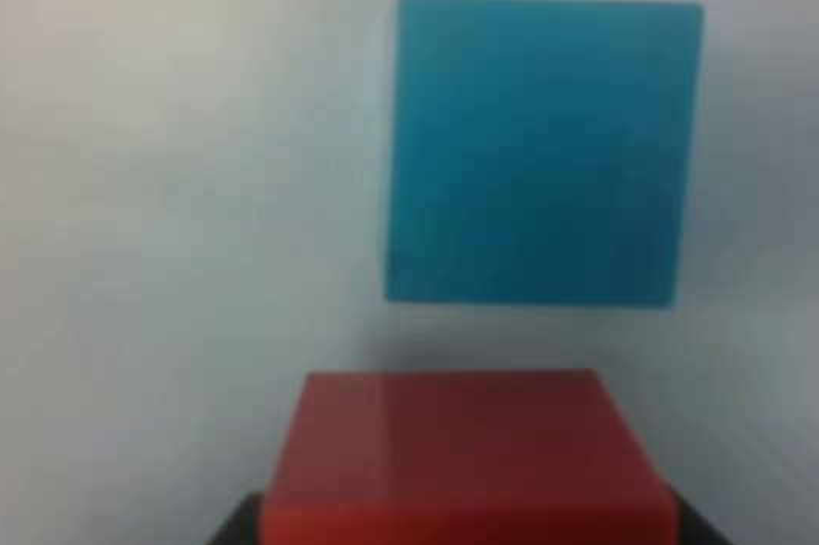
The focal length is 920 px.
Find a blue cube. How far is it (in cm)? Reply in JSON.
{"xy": [538, 148], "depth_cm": 12.6}
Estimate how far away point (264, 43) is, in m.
0.15
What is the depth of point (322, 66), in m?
0.16
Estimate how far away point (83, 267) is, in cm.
16.0
